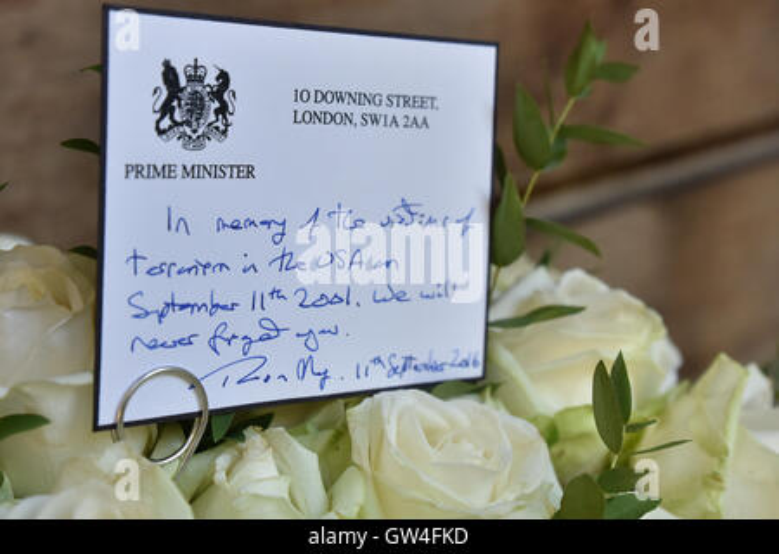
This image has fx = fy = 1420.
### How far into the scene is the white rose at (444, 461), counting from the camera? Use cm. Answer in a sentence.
From the viewpoint of this photo, the white rose at (444, 461) is 43.3 centimetres away.

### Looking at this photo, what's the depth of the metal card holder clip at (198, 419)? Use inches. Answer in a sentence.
The camera sees the metal card holder clip at (198, 419) at a depth of 17.5 inches.

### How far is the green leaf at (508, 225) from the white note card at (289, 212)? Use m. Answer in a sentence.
The actual distance between the green leaf at (508, 225) and the white note card at (289, 212) is close to 0.088 metres.

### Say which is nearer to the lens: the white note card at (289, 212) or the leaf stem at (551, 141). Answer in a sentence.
Of the leaf stem at (551, 141) and the white note card at (289, 212), the one nearer the lens is the white note card.

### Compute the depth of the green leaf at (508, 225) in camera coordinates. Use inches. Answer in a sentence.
In camera coordinates, the green leaf at (508, 225) has a depth of 19.7 inches.

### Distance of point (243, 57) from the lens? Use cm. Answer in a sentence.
Point (243, 57) lies at roughly 43.8 centimetres from the camera.

